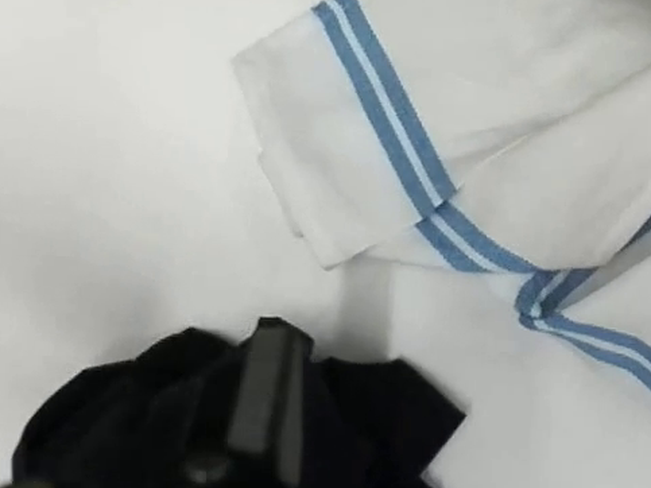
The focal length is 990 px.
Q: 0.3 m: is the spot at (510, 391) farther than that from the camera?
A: Yes.
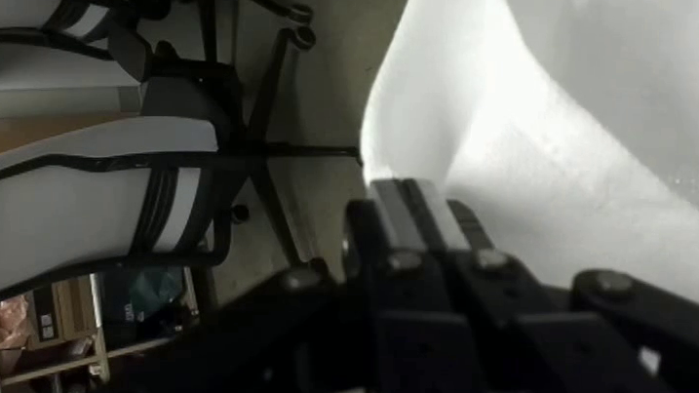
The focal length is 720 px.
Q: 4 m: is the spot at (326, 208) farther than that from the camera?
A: No.
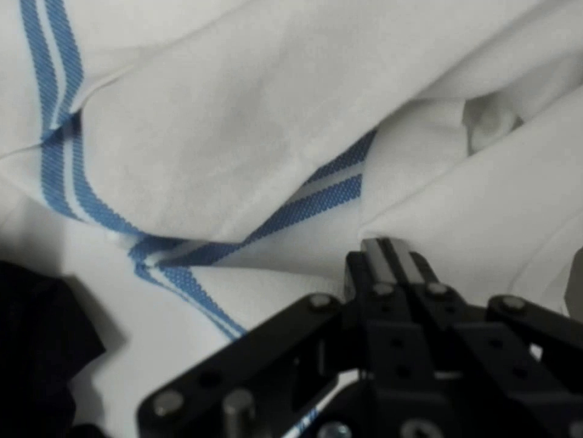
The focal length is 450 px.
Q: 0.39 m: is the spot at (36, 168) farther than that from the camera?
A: No.
